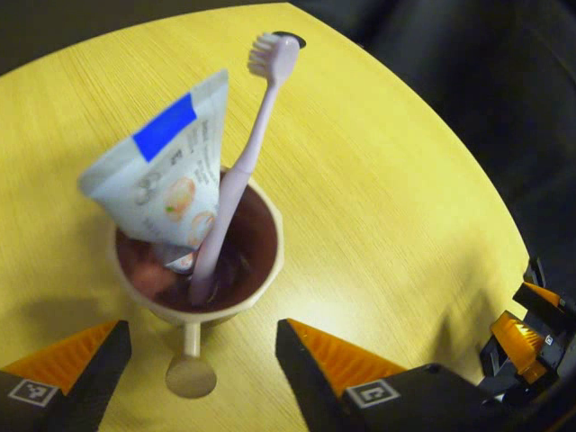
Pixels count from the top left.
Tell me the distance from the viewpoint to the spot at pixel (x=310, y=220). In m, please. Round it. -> About 0.26 metres
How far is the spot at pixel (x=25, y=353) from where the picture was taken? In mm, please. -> About 128 millimetres
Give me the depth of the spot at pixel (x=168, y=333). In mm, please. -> About 181 millimetres
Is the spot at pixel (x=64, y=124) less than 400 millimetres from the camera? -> Yes
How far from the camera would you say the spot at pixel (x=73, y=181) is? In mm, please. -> About 190 millimetres
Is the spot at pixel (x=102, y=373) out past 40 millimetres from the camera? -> Yes
